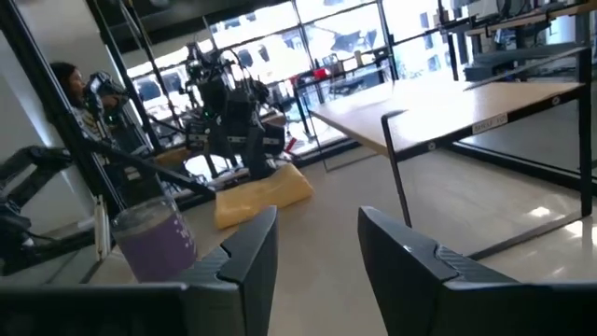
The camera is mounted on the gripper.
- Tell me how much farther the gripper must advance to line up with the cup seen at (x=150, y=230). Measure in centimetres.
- That'd be 29 cm.
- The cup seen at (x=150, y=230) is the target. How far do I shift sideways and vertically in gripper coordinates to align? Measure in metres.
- Move 0.23 m to the left and 0.18 m down.
